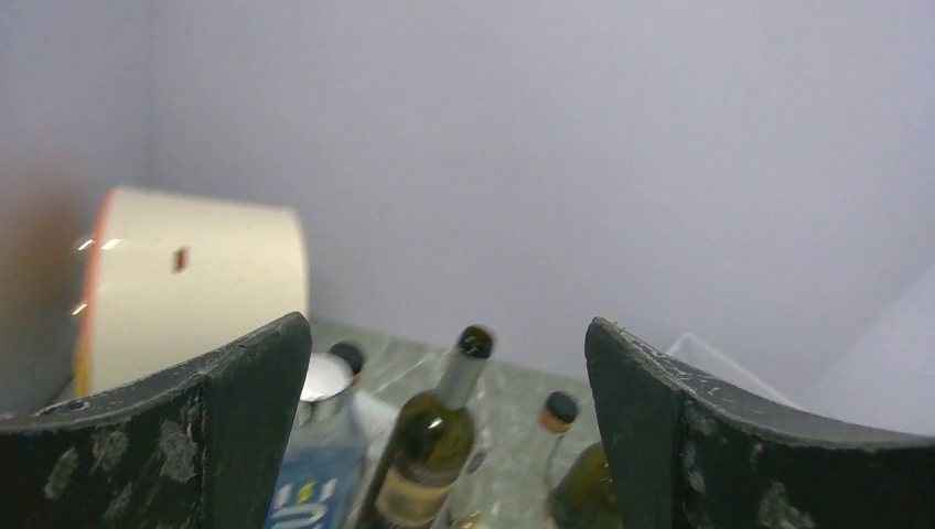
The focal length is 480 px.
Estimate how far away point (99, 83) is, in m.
0.485
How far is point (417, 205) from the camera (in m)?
0.687
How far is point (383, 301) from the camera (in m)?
0.762
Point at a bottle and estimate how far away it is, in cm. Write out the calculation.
Pixel: (430, 445)
Edge pixels: (397, 418), (471, 449)
Size in pixels = √((471 - 397)² + (449 - 418)²) = 80 px
Actual size ≈ 7.0 cm
Depth = focal length · actual size / size in pixels = 480 · 7.0 / 80 = 42.0 cm
